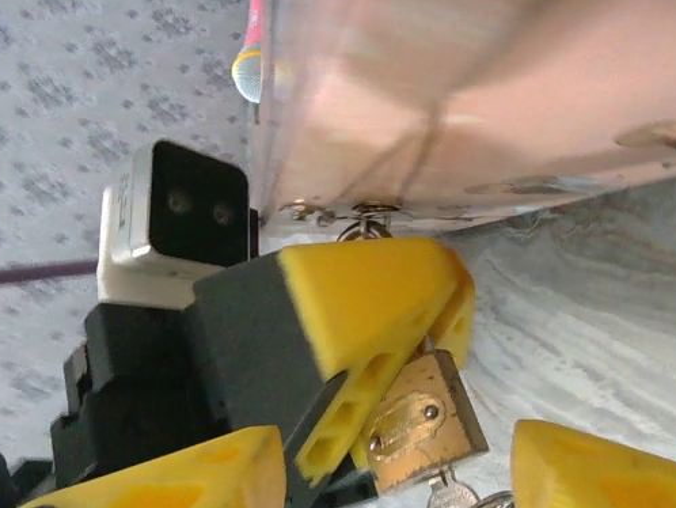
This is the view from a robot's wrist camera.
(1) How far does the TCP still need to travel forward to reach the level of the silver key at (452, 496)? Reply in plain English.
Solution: Ignoring sideways offset, the silver key at (452, 496) is ahead of the fingertips along the tool axis by 17 millimetres.
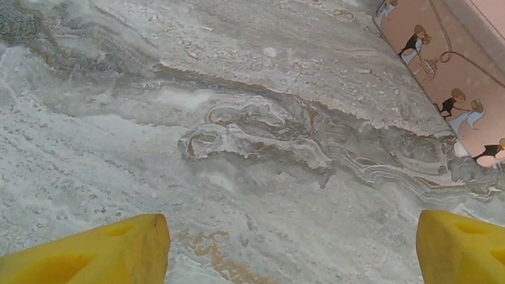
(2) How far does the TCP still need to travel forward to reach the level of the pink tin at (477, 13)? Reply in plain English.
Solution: Ignoring sideways offset, the pink tin at (477, 13) is ahead of the fingertips along the tool axis by 188 millimetres.
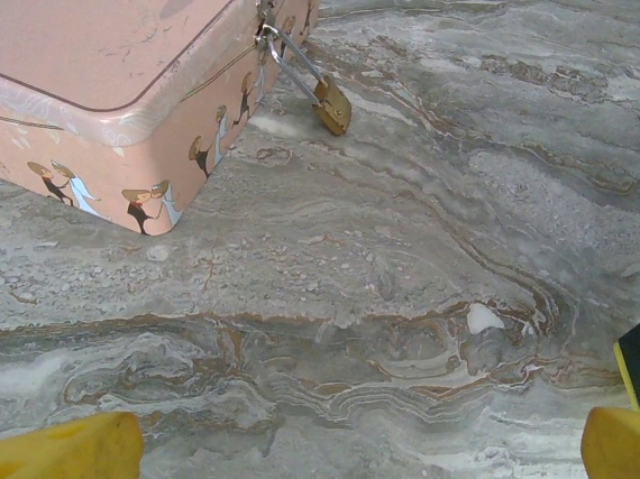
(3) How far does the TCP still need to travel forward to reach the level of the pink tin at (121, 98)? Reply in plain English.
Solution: Ignoring sideways offset, the pink tin at (121, 98) is ahead of the fingertips along the tool axis by 108 millimetres.
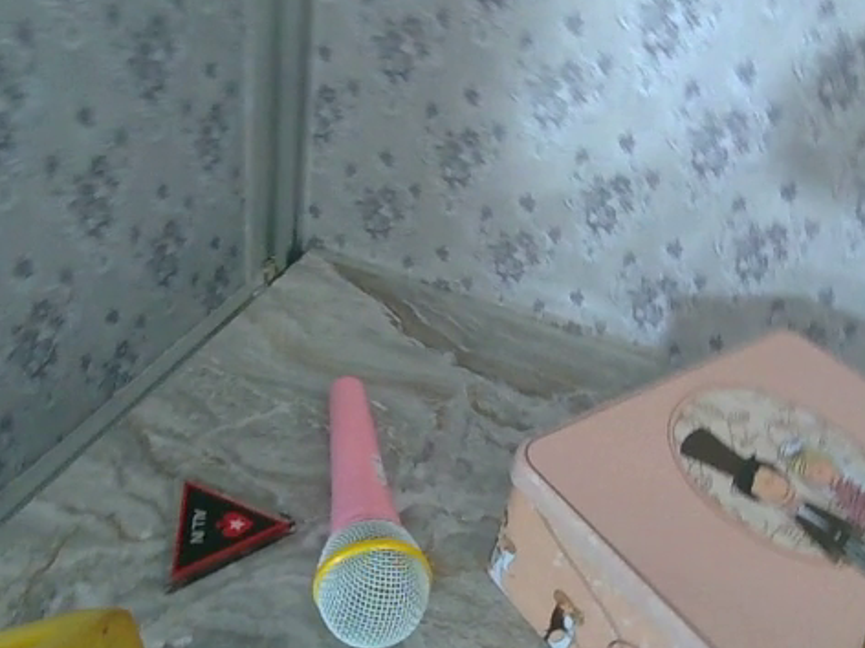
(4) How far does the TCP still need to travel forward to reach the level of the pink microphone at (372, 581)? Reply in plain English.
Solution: Ignoring sideways offset, the pink microphone at (372, 581) is ahead of the fingertips along the tool axis by 170 millimetres.
